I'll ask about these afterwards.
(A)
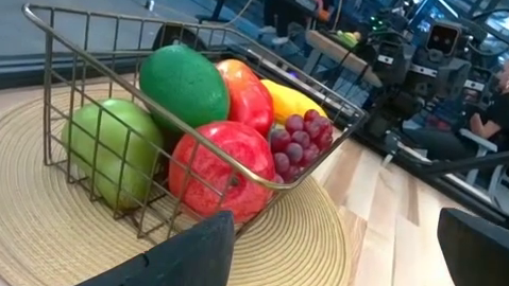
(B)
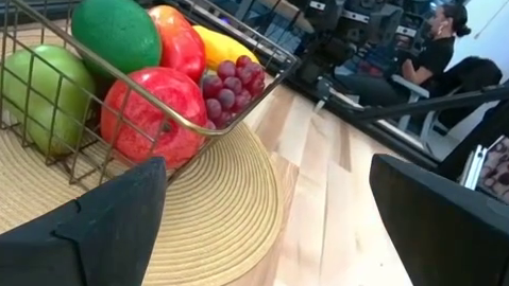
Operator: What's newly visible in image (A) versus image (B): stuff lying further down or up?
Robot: up
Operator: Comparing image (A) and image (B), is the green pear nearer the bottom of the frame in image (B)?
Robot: no
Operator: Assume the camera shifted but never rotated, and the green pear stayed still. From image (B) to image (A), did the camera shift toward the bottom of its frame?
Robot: no
